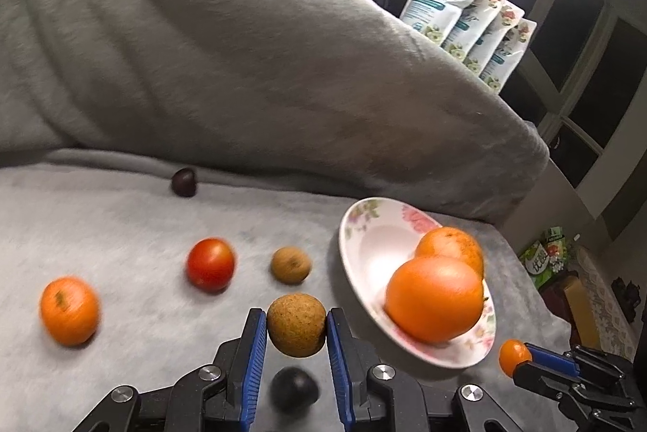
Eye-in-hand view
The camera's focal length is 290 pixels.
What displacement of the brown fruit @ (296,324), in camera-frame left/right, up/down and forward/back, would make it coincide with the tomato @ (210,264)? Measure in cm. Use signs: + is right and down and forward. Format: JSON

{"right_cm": -5.1, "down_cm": -2.0, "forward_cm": 5.4}

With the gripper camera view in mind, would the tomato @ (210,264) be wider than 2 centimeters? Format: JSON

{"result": true}

